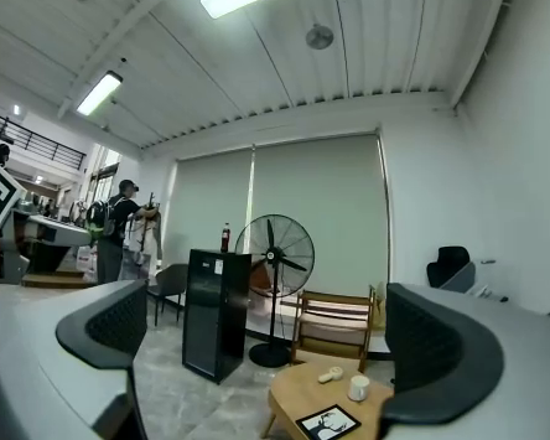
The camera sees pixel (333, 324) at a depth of 1.60m.
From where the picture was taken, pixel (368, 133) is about 2.10m away.
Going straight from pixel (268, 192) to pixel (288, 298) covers 1.38m.
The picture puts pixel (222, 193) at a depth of 2.80m.
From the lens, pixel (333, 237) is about 2.12m away.
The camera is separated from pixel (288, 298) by 2.27m.
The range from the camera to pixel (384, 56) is 1.30m.
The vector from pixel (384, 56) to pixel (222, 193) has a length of 2.70m.
